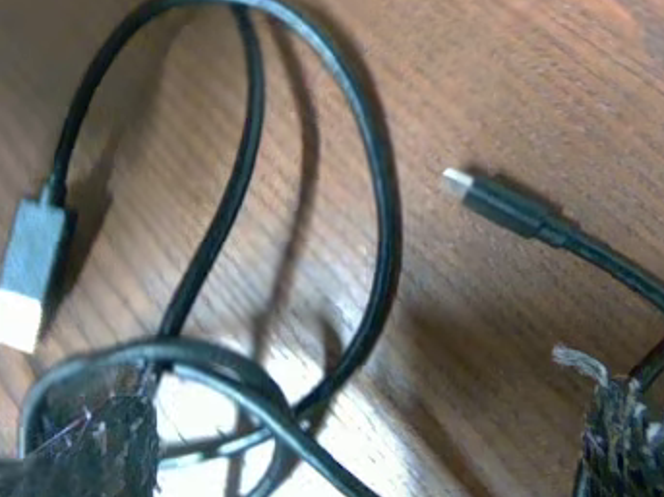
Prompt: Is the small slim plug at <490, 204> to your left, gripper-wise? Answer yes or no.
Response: no

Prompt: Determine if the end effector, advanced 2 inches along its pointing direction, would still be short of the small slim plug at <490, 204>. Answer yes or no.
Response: yes

